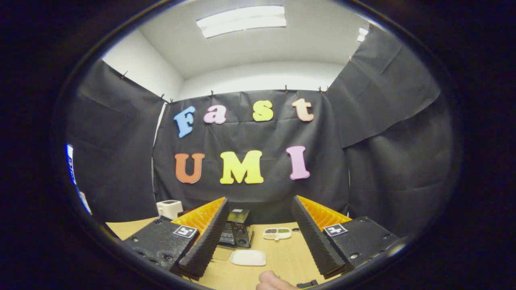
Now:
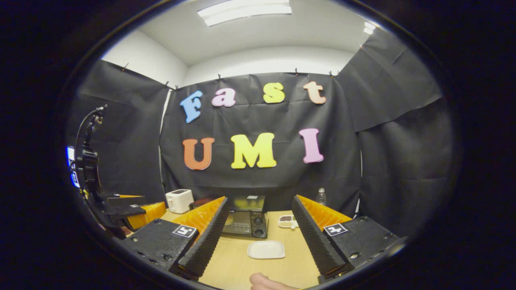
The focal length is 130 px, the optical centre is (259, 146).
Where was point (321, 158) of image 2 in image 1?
[307, 174]
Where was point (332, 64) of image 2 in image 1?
[322, 78]
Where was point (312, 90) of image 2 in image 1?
[300, 108]
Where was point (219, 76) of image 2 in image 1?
[212, 92]
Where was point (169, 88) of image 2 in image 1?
[164, 101]
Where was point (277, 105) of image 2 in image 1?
[266, 123]
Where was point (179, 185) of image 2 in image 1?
[170, 197]
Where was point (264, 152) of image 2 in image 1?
[251, 169]
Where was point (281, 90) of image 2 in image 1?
[270, 108]
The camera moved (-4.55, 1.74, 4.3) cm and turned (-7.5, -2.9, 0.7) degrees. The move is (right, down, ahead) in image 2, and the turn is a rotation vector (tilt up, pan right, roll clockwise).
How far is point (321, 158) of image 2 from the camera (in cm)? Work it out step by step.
Match in image 1: (307, 174)
Lens distortion: too large to triangulate
Depth by eye ≈ 90.6 cm
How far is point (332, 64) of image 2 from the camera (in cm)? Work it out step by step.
Match in image 1: (322, 78)
Lens distortion: too large to triangulate
Depth by eye ≈ 141.6 cm
